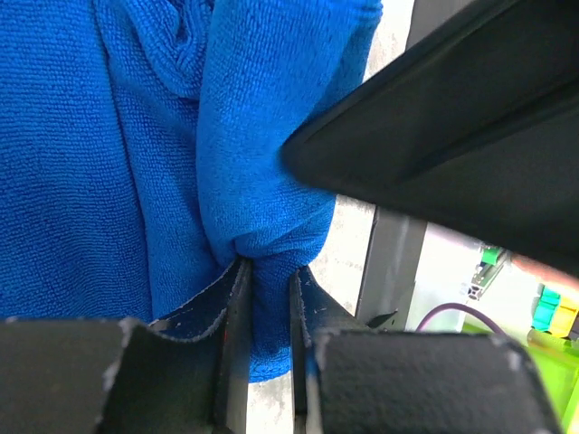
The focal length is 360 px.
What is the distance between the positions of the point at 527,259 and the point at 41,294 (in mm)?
132

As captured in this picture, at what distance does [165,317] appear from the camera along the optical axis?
0.259 feet

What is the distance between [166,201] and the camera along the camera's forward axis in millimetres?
115

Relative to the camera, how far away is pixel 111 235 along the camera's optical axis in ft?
0.38

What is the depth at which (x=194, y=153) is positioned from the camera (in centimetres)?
11.4

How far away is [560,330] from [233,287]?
232.7cm

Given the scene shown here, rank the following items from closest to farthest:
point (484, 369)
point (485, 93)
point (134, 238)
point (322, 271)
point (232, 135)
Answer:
point (484, 369) → point (485, 93) → point (232, 135) → point (134, 238) → point (322, 271)

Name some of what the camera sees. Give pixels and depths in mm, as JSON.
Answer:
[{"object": "blue towel", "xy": [109, 163], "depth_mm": 108}]

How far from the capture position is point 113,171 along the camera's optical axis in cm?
10.9

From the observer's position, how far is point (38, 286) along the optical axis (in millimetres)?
105

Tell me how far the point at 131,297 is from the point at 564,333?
7.674ft

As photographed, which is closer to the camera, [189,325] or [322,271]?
[189,325]

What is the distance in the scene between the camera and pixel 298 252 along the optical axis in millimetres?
125

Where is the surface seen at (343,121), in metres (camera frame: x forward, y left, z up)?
(0.088, -0.014, 0.024)

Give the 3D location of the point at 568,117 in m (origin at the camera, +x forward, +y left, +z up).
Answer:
(0.066, -0.053, 0.019)

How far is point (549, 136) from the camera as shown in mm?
69

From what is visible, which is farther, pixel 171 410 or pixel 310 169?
pixel 310 169

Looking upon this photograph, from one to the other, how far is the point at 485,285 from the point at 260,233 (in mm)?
824
